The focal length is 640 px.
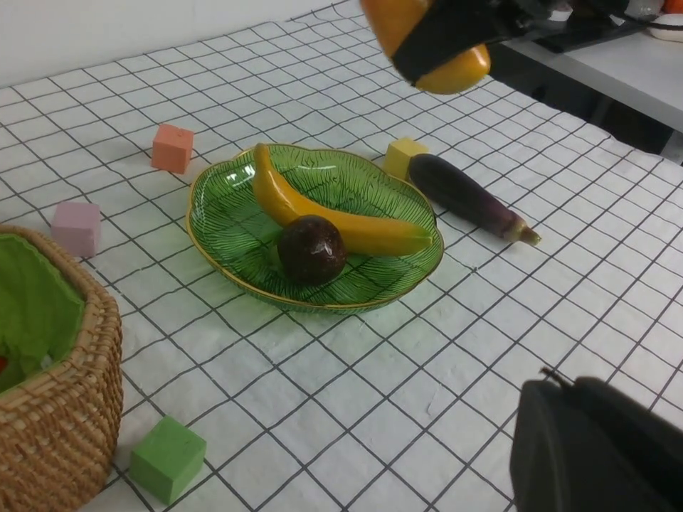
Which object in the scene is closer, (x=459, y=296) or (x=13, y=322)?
(x=13, y=322)

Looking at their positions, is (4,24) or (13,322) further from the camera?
(4,24)

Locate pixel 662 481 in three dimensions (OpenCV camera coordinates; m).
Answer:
(0.043, 0.030, 0.087)

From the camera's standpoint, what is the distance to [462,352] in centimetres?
58.8

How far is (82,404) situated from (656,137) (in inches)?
45.13

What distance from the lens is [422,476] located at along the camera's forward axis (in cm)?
48.0

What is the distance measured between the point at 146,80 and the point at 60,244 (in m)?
0.375

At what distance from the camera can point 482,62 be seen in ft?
1.424

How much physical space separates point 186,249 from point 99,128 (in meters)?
0.231

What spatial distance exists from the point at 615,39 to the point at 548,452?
1.465m

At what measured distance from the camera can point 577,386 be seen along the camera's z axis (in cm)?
11.3

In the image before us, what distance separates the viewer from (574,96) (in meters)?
1.300

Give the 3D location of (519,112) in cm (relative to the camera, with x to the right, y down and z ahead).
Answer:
(27.2, -22.0, 100.7)

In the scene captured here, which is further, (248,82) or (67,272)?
(248,82)

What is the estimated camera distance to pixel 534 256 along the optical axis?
28.43 inches

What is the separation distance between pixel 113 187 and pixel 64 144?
9.7cm

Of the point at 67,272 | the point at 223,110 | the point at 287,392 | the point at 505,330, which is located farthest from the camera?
the point at 223,110

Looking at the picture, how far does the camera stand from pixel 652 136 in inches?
47.31

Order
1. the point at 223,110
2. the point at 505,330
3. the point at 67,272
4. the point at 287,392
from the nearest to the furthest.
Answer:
the point at 67,272, the point at 287,392, the point at 505,330, the point at 223,110

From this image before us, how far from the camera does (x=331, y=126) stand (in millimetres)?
854

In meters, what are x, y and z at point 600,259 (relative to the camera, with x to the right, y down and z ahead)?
(0.290, 0.004, 0.738)

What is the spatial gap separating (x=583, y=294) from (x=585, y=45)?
31.49 inches

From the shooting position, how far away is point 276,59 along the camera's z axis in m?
0.980
